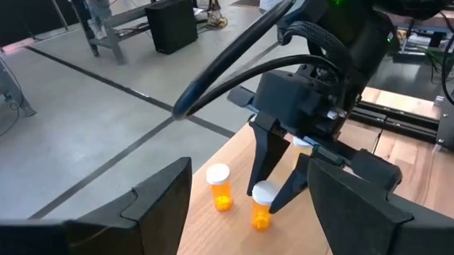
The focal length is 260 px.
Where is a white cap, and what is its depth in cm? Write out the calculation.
Pixel: (265, 191)
Edges: (257, 203), (270, 182)
Apparent size = sqrt((270 - 257)^2 + (203 - 182)^2) = 25 px
Real size: about 2.6 cm
Depth = focal length * real size / apparent size = 260 * 2.6 / 25 = 27.0 cm
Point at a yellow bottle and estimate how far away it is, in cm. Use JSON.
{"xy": [218, 171], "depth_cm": 29.2}
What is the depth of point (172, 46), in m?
3.373
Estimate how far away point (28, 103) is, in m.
2.469
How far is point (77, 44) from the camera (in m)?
3.983
